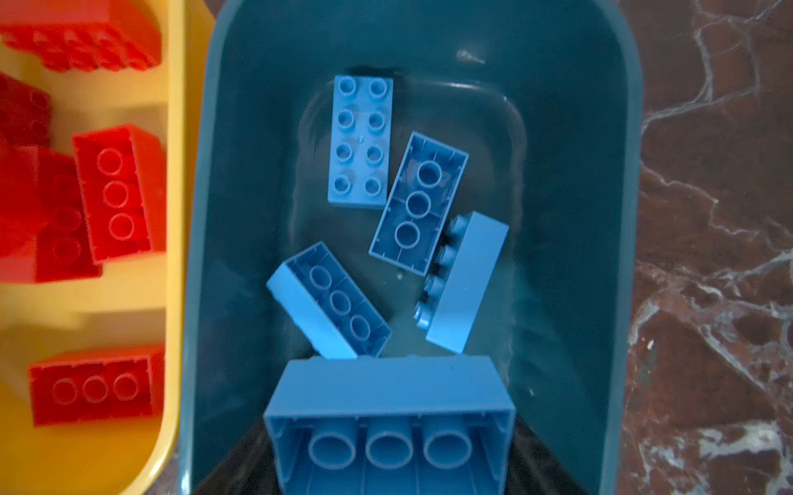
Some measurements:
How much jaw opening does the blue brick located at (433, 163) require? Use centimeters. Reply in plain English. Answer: The breadth of the blue brick located at (433, 163) is about 3.2 centimeters.
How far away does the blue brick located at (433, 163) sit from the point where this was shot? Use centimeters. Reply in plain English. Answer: Measured from the camera, the blue brick located at (433, 163) is 14.5 centimeters away.
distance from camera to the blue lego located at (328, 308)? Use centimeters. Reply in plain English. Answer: From the viewpoint of this photo, the blue lego located at (328, 308) is 13.8 centimeters away.
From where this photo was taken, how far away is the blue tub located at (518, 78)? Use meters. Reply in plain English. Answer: The z-distance from the camera to the blue tub located at (518, 78) is 0.149 meters.
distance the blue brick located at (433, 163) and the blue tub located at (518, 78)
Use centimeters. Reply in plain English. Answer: Straight-line distance, the blue brick located at (433, 163) to the blue tub located at (518, 78): 6.4 centimeters.
